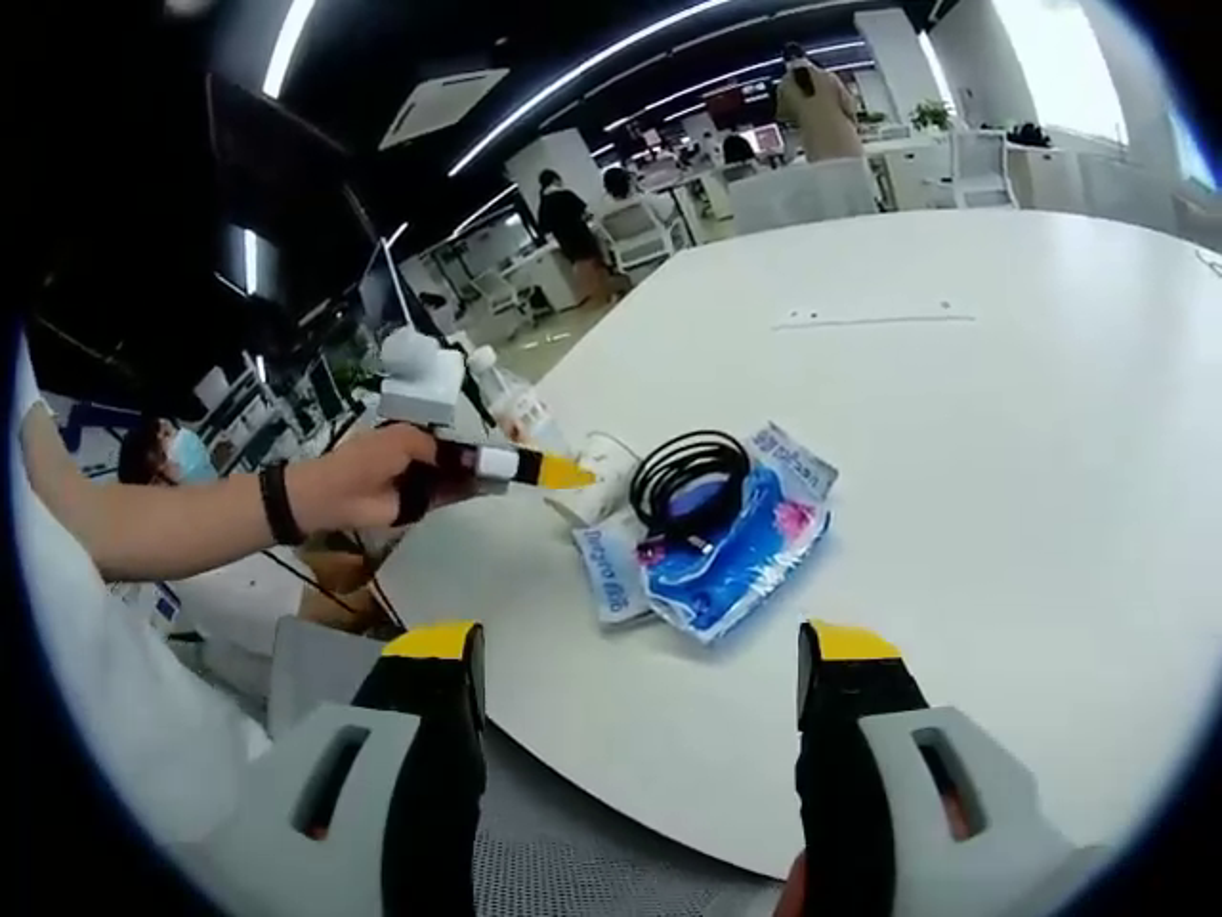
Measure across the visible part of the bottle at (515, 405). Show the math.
True size ~ 5.6 cm
Edges: (494, 419), (536, 392)
Apparent size = sqrt((536 - 494)**2 + (419 - 392)**2) = 50 px
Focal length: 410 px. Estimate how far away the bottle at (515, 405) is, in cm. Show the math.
Depth = focal length * true size / apparent size = 410 * 5.6 / 50 = 45.9 cm
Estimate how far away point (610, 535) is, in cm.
35.2
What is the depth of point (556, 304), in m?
4.429
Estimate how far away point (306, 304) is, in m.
3.755
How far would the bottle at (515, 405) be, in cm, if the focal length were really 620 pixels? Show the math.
Depth = focal length * true size / apparent size = 620 * 5.6 / 50 = 69.4 cm
